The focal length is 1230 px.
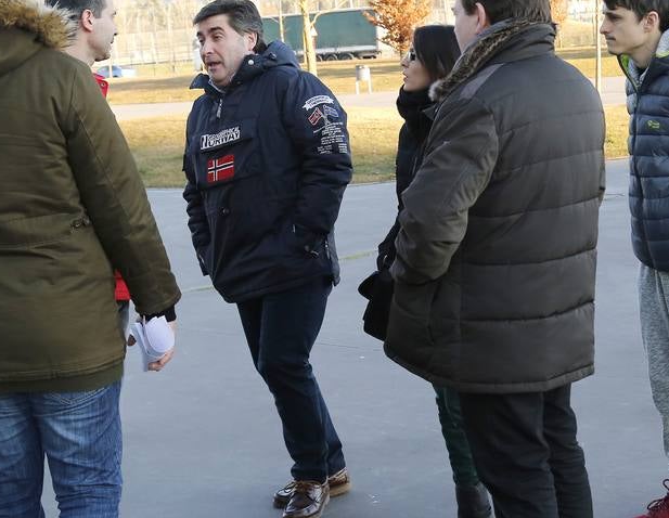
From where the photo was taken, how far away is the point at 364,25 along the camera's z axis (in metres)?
58.8

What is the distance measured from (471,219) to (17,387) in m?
1.21

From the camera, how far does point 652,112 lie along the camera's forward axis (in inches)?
152

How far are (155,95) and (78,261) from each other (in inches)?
1468

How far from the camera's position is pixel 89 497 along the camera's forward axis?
318cm

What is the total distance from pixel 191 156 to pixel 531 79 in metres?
1.91

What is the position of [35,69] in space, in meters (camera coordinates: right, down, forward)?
(-0.71, -0.45, 2.95)

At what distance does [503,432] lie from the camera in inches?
128

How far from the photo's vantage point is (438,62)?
3868 mm

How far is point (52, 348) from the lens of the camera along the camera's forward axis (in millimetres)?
3002

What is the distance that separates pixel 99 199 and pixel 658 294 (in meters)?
1.96

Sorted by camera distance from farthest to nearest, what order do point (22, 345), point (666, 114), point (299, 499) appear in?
point (299, 499) → point (666, 114) → point (22, 345)

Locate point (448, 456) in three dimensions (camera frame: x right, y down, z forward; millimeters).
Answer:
(454, 788, 4895)

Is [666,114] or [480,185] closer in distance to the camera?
[480,185]

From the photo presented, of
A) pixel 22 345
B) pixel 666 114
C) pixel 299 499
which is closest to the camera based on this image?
pixel 22 345

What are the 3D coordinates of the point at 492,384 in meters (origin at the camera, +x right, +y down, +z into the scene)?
(0.41, 0.32, 3.18)

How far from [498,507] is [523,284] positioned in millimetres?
628

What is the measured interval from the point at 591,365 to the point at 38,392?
1.48 m

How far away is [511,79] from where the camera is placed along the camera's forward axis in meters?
3.10

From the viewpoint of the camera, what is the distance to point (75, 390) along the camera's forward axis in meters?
3.07

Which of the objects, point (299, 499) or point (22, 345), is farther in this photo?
point (299, 499)

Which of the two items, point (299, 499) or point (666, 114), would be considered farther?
point (299, 499)

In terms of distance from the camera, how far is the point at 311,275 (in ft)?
14.7
